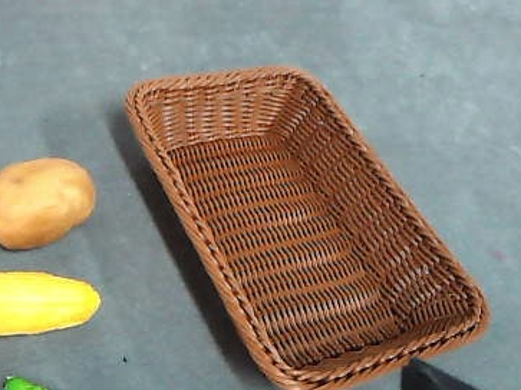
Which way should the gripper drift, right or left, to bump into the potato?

left

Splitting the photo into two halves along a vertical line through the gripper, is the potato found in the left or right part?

left

